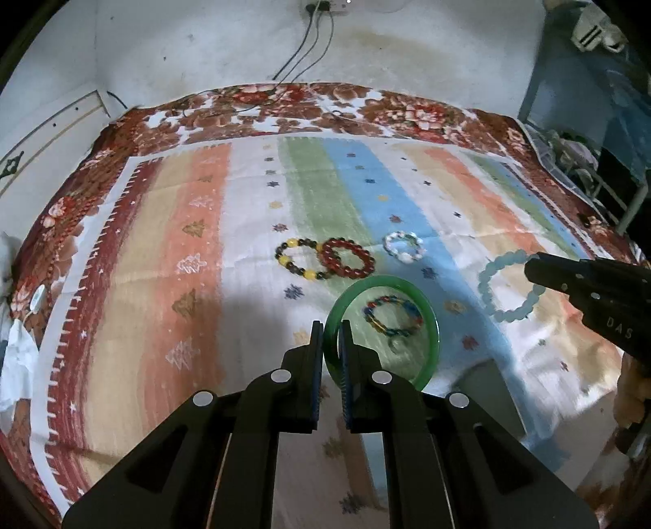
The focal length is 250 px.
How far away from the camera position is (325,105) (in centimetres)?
75.7

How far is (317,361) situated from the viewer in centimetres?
9.2

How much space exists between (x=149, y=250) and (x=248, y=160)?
28.9 cm

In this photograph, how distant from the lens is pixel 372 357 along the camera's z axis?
3.71 inches

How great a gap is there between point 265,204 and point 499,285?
1.326 feet

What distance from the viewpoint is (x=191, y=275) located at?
0.29 m

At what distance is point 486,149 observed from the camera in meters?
0.81

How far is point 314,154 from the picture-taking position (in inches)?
20.81

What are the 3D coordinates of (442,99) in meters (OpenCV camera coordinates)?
(0.536, -0.808, 0.904)

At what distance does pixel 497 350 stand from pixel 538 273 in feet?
0.55

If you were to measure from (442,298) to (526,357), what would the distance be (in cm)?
16.0

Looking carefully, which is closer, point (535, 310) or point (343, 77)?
point (535, 310)

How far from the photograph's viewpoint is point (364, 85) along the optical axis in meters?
0.84

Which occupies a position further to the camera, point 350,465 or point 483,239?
point 483,239

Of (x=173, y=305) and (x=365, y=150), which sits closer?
(x=173, y=305)

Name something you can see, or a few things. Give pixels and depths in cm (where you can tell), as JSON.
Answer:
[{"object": "white-and-pink bracelet", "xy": [403, 246]}, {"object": "red bead bracelet", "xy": [348, 259]}, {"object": "multicoloured bead bracelet", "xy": [393, 315]}, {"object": "green bangle", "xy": [427, 318]}, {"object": "striped cloth", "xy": [252, 195], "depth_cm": 40.5}]

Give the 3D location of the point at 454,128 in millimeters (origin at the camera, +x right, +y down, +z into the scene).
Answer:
(508, -572, 815)

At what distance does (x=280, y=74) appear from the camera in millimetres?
760
